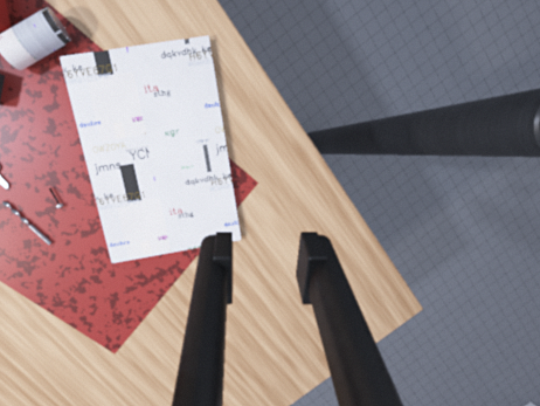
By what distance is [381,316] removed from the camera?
454mm

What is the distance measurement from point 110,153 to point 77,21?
0.141 meters

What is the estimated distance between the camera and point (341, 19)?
1.270 m

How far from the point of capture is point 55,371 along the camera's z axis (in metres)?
0.367

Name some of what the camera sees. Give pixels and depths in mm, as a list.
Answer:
- book (153, 145): 344 mm
- battery (32, 39): 284 mm

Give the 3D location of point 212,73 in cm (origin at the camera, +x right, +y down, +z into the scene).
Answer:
(-6.7, -14.2, 34.7)

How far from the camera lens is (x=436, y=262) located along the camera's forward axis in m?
1.536

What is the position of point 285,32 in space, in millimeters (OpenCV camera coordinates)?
(48, -641, 1231)

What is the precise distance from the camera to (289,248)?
40.9cm

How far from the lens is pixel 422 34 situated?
135.0 cm

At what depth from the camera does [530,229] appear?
1610mm

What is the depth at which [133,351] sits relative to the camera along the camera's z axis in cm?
38.5
